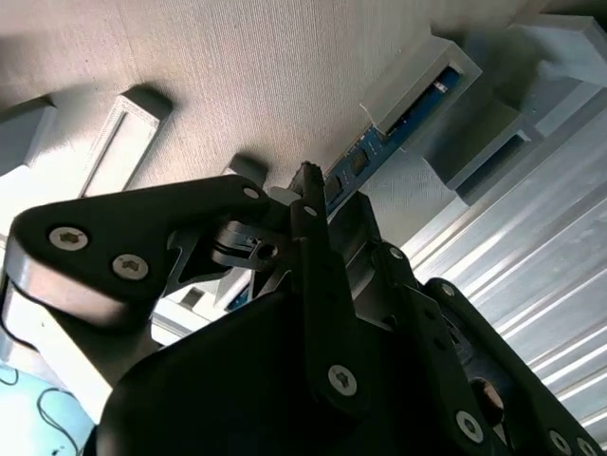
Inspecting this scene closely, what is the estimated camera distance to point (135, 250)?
0.254 feet

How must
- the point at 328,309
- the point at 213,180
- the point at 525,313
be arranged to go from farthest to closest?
the point at 525,313 → the point at 213,180 → the point at 328,309

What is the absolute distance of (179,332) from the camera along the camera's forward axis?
0.746 feet

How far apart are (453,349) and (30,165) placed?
183mm

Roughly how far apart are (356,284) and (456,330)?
33mm

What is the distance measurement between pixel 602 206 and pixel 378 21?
0.140 metres

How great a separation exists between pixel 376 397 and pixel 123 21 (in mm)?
147

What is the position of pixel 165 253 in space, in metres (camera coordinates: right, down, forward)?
(-0.030, 0.006, 0.081)

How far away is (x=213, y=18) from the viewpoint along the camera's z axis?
0.439ft

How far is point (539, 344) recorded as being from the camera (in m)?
0.228

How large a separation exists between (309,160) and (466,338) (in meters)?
0.092

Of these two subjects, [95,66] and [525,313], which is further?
[525,313]

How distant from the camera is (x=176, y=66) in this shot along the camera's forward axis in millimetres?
142

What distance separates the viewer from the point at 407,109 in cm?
12.9

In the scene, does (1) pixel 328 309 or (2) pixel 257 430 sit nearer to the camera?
(2) pixel 257 430

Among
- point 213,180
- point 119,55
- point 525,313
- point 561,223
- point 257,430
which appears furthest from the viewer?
point 525,313

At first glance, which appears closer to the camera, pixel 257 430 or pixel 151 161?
pixel 257 430

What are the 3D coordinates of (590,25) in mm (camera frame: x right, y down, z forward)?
(77, -54, 100)

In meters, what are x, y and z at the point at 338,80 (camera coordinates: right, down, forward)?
(0.014, -0.056, 0.145)

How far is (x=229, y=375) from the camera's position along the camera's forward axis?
6.5 cm

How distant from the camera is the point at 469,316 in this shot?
4.50 inches

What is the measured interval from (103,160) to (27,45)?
48mm

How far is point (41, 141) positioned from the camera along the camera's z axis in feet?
0.522
